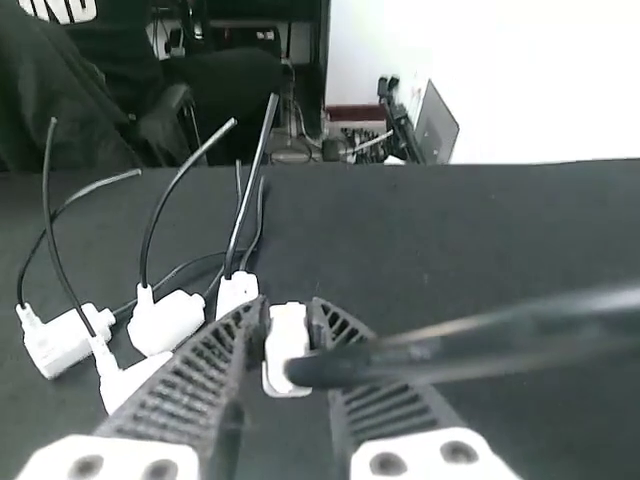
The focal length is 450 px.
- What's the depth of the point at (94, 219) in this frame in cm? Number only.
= 40.9
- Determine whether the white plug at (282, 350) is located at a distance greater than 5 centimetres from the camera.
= yes
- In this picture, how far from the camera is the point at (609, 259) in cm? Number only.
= 38.7
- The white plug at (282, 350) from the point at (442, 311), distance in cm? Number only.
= 25.6
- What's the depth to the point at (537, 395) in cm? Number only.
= 30.3
